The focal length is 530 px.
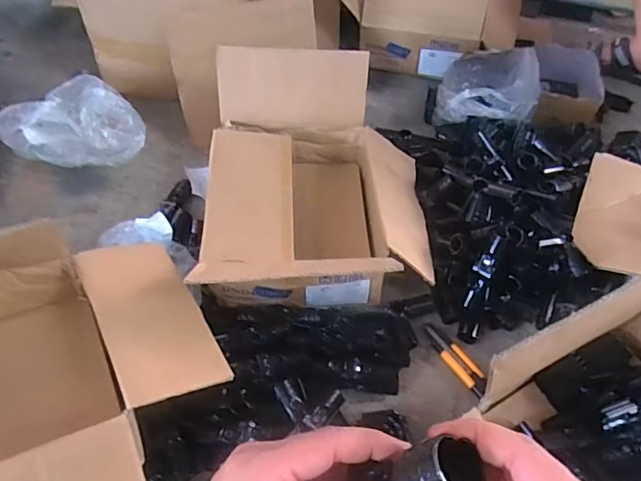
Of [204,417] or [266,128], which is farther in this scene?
[266,128]

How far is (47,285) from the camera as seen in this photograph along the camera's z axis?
77.3 cm

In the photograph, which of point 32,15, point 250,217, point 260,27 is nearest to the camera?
point 250,217

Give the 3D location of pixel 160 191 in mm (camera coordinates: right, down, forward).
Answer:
(-315, -96, 1040)

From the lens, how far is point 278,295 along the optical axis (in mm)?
806

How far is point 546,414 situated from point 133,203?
0.796 m

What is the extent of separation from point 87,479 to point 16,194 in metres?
0.632

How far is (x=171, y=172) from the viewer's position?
1069 millimetres

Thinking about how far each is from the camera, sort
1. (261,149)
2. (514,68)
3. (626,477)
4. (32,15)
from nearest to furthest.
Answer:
1. (626,477)
2. (261,149)
3. (514,68)
4. (32,15)

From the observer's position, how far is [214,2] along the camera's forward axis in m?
1.038

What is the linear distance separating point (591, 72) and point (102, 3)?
1119mm

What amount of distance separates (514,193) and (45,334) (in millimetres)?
747

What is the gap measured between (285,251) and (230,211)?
12.8 centimetres

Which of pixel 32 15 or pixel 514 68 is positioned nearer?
pixel 514 68

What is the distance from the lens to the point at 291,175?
92.0 cm

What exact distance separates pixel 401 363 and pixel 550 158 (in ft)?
1.639

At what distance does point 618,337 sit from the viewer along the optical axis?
2.544 ft

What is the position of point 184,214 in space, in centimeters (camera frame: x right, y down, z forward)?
(-25.4, -4.9, 98.3)

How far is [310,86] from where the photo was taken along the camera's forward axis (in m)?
0.968

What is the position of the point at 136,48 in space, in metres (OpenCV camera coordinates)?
(-0.383, -0.398, 1.096)

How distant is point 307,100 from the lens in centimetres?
98.5

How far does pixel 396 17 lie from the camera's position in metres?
1.256

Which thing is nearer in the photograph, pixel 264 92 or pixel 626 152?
pixel 264 92
